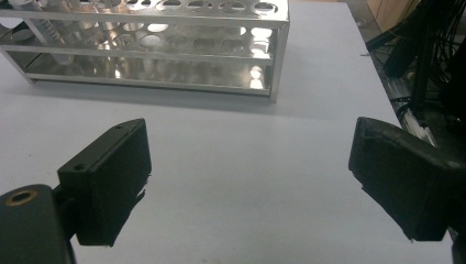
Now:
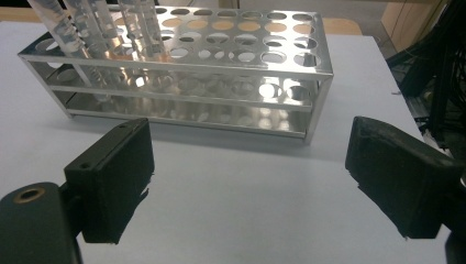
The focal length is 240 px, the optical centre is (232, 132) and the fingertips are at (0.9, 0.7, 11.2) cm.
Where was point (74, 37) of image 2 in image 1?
out of view
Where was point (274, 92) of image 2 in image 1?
[236, 46]
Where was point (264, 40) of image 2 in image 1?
out of view
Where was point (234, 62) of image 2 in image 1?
[194, 12]
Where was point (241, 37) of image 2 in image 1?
out of view
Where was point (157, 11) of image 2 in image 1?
out of view
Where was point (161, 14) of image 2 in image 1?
out of view
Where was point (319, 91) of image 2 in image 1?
[278, 41]
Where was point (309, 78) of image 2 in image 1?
[268, 27]
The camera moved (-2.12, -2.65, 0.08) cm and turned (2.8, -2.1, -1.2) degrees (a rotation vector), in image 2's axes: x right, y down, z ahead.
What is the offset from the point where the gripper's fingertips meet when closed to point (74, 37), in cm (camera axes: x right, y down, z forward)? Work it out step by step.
In image 1: out of view, so can't triangulate
Depth by eye ≈ 18.7 cm
Right of the camera ≈ -12.5 cm
Down from the camera ≈ -7.5 cm
Offset = (right, down, depth) − fingertips = (-12.5, -7.5, 18.7) − (0.9, 0.7, 11.2) = (-13.4, -8.2, 7.5) cm
If I closed now, would that point be between the fingertips? no
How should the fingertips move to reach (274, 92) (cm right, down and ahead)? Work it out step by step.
In image 1: (236, 46)
Lens distortion: small
With the camera's turn undone = (236, 46) rotated by (-2.8, 2.1, 1.2) degrees = (246, 59)
Disparity in y = 59 − 92 = -33 px
Pixels from centre = 59 − 132 = -73 px
Depth = (focal length × move down − pixels from centre × move ahead) ÷ disparity = (240 × (-2.65) − (-73) × 0.08) ÷ (-33) = (-636 − (-5.84)) ÷ (-33) = -630.16 ÷ (-33) = 19.1 cm
Right of the camera = (x − centre x) × depth ÷ focal length = (274 − 232) × 19.1 ÷ 240 = 3.3 cm
Down from the camera = (y − centre y) × depth ÷ focal length = (92 − 132) × 19.1 ÷ 240 = -3.2 cm
Offset = (right, down, depth) − fingertips = (3.3, -3.2, 19.1) − (0.9, 0.7, 11.2) = (2.4, -3.9, 7.9) cm
If I closed now, would that point be between the fingertips? no
